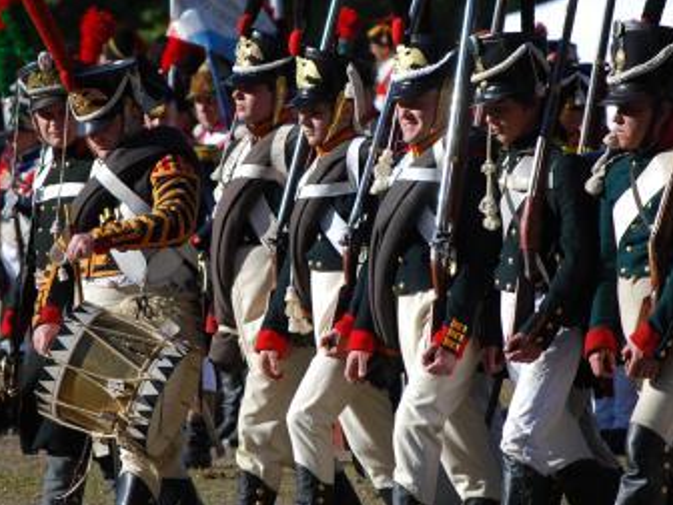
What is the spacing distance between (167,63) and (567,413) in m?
12.9

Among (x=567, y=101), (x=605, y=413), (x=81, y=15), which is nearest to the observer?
(x=567, y=101)

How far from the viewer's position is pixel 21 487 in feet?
78.1

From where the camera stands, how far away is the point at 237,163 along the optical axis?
2007cm

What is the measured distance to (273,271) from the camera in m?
19.3

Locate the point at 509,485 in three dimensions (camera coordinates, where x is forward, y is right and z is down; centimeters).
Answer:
(1612, 62, 83)

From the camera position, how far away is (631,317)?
52.0 ft

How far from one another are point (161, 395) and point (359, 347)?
1.04 metres

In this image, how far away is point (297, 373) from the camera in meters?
18.4

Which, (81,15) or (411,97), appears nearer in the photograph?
(411,97)

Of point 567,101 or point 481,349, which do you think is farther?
point 567,101

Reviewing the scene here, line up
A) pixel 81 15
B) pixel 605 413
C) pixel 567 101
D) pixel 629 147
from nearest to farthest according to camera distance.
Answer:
pixel 629 147 → pixel 567 101 → pixel 605 413 → pixel 81 15

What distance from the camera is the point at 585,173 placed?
16132mm

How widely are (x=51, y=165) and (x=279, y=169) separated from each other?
983 millimetres

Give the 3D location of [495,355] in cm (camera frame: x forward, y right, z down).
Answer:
(1671, 59, 38)

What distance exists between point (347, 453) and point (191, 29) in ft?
32.6

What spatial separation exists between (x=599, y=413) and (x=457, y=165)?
8.36 meters

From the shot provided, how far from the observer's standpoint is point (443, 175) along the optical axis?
16.5 meters

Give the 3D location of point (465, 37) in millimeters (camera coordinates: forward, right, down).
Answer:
(16611, 474, -790)

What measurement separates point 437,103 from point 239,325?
2782 millimetres

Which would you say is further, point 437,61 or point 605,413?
point 605,413

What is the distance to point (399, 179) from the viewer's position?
56.2 ft

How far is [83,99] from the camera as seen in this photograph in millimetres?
18163
